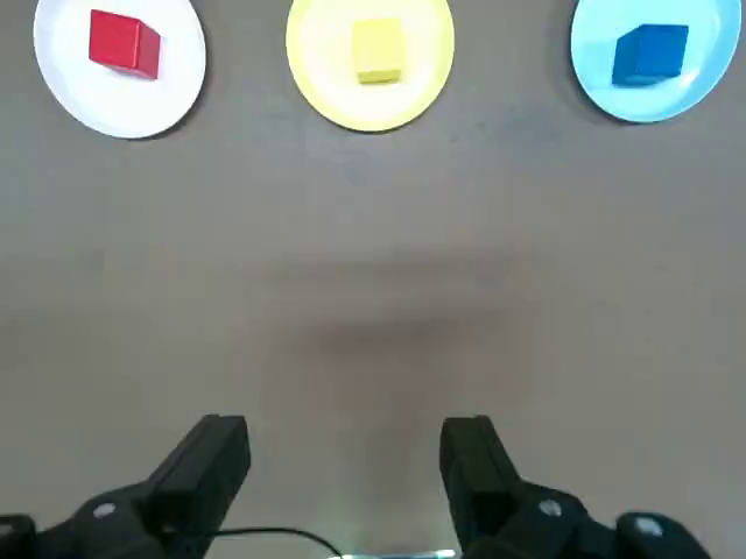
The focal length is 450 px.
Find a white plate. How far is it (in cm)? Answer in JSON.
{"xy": [122, 105], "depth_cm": 51.3}
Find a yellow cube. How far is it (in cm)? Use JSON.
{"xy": [377, 37], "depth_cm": 45.3}
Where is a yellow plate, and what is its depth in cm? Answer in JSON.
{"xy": [319, 23], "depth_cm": 49.8}
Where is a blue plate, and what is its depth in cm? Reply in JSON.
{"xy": [602, 22], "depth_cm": 50.2}
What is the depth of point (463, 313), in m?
0.582
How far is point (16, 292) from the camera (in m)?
0.566
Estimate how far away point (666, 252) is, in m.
0.567
